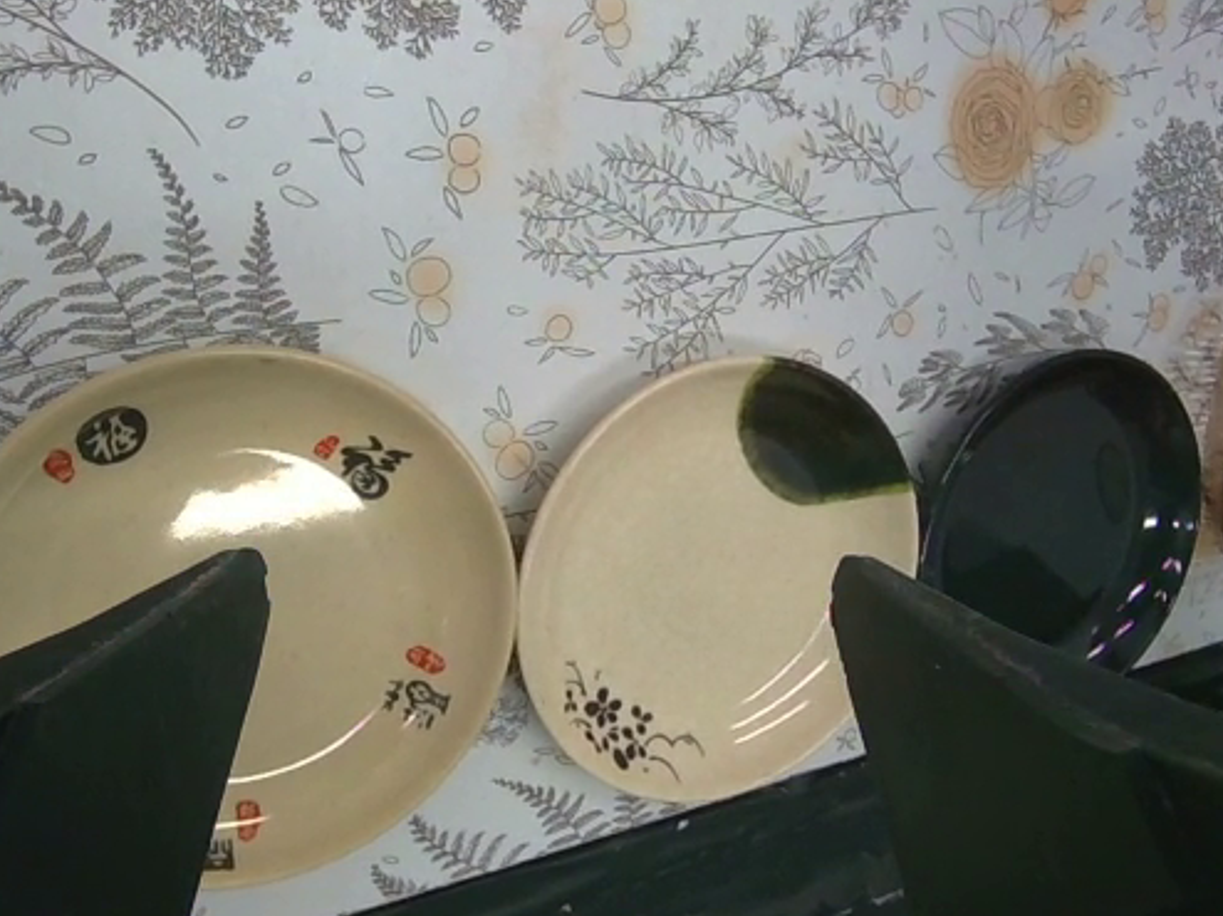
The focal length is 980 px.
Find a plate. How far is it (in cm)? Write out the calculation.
Location: (177, 459)
Edges: (18, 430), (462, 754)
Size in pixels = √((462 - 18)² + (754 - 430)²) = 550 px
True size ≈ 15.0 cm
Depth = focal length × true size / size in pixels = 980 × 15.0 / 550 = 26.7 cm
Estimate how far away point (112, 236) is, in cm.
24.3
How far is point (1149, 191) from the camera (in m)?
0.38
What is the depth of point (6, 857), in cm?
8.1
